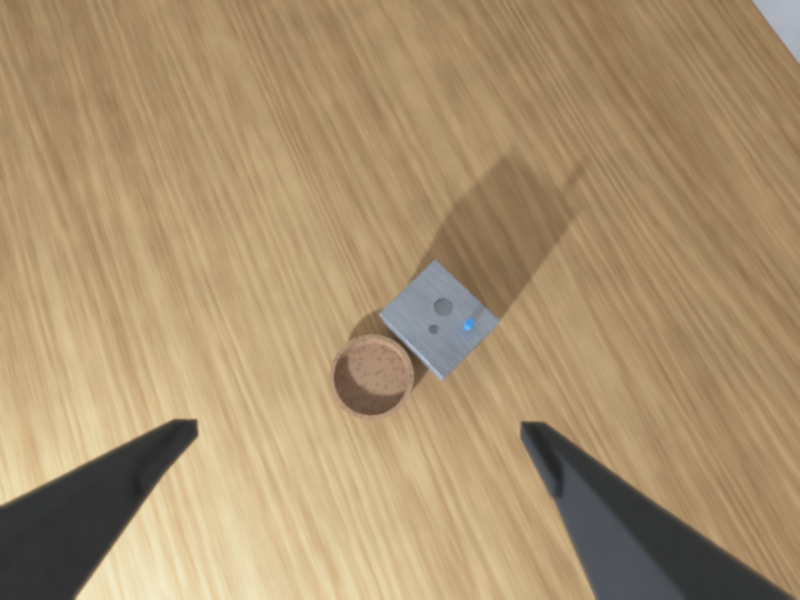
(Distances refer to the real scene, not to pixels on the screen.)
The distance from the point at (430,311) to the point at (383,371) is 3.5 inches.
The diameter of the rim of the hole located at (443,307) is 0.7 inches.
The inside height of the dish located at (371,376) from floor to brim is 0.5 inches.
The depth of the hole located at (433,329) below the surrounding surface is 0.3 inches.
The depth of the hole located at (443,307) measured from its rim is 0.3 inches.
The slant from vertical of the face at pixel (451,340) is 90 degrees.
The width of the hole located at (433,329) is 0.3 inches.
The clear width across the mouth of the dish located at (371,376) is 2.9 inches.
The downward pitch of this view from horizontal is 77 degrees.
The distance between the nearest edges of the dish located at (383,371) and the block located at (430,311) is 0.2 inches.
